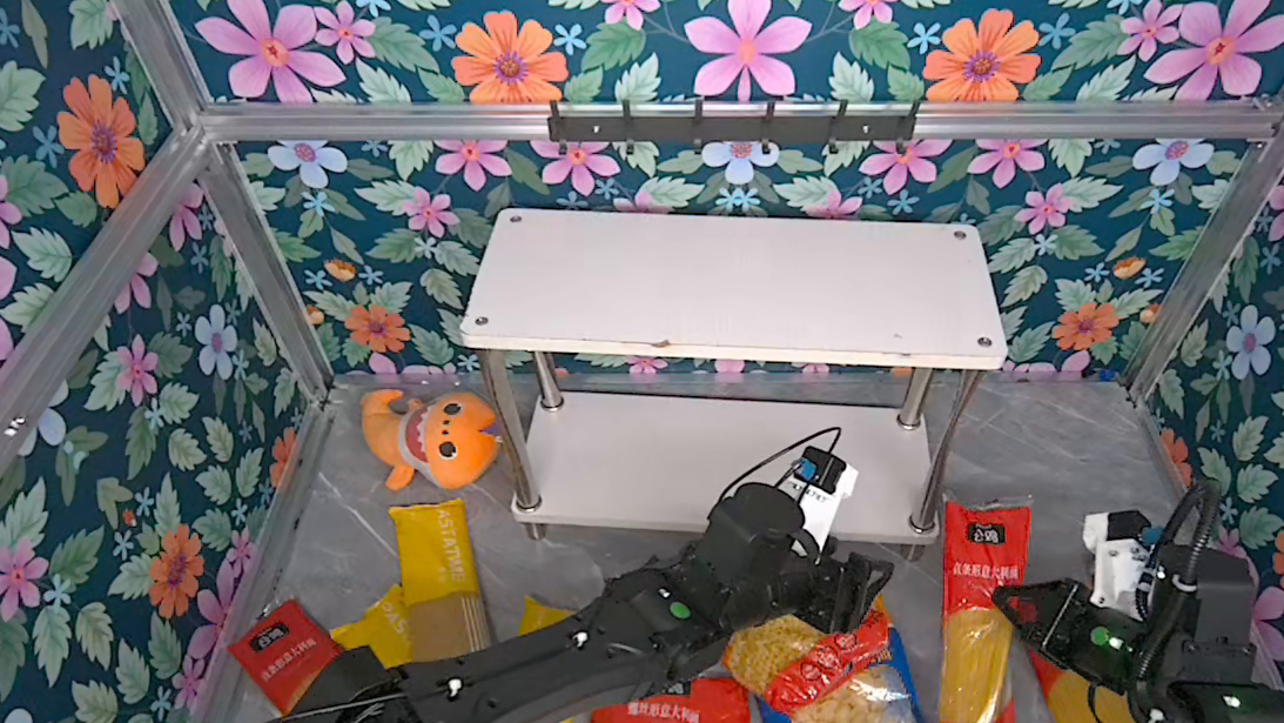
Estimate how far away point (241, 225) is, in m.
1.043
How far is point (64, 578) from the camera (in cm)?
79.2
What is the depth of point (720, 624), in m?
0.639
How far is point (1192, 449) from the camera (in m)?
1.155
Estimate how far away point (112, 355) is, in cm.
85.2
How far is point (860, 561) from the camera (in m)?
0.721
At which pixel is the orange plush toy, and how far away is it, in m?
(452, 439), 1.058 m
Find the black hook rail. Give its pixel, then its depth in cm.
(620, 128), 93.7 cm
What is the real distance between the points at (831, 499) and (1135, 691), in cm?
26.5
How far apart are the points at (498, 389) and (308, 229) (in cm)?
42.8
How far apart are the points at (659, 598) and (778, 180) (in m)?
0.609
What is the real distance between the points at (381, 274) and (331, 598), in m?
0.425
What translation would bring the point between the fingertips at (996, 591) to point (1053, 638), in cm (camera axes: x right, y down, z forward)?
0.8, 2.2, -10.6
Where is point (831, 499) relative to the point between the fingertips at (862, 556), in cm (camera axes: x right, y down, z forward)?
-4.4, -5.8, -8.6
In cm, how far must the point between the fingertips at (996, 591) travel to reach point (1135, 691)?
19.8
